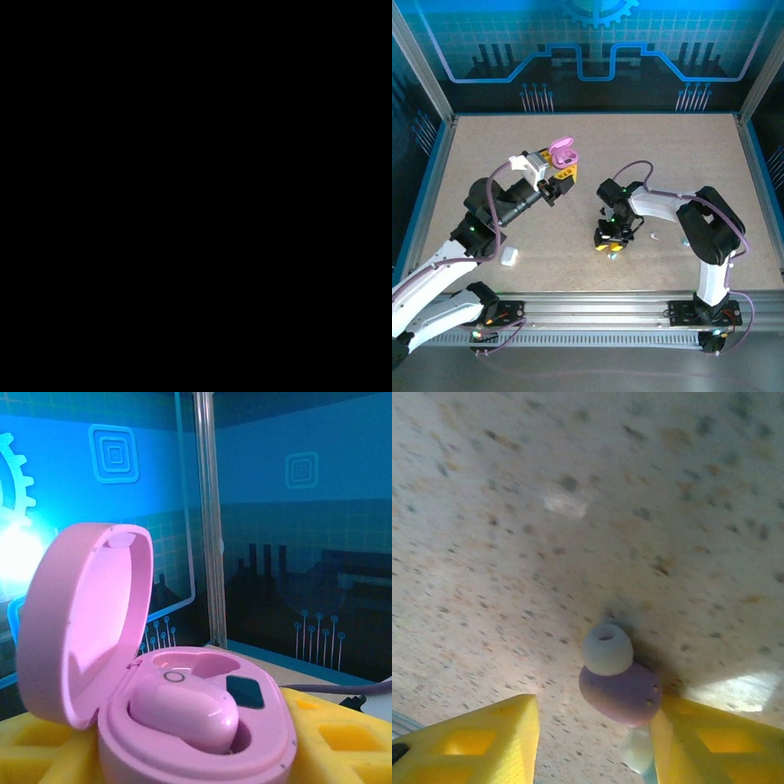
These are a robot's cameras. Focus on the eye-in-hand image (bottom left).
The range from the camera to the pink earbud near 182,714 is 6 centimeters.
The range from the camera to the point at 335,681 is 75 centimeters.
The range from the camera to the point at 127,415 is 68 centimeters.
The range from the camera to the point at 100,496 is 66 centimeters.
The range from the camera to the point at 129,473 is 70 centimeters.
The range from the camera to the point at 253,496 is 81 centimeters.
